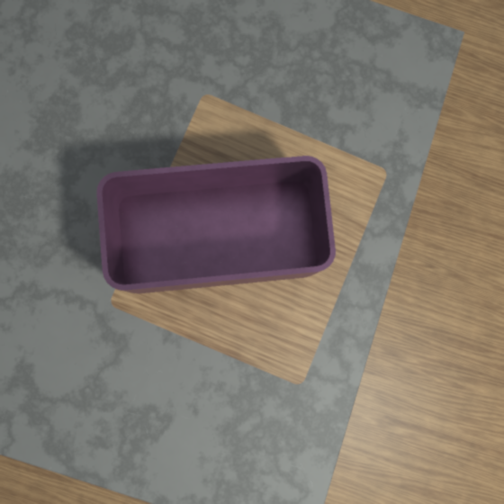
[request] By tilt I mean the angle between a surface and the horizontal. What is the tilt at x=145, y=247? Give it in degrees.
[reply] approx. 0°
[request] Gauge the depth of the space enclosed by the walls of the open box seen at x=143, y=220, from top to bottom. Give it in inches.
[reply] approx. 6 inches
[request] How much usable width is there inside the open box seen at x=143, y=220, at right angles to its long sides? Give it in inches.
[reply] approx. 7 inches
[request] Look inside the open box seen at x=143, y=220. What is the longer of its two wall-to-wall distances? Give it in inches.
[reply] approx. 14 inches
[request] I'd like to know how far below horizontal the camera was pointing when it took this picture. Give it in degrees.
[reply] approx. 83°
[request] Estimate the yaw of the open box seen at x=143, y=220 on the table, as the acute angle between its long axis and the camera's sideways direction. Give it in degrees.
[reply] approx. 6°
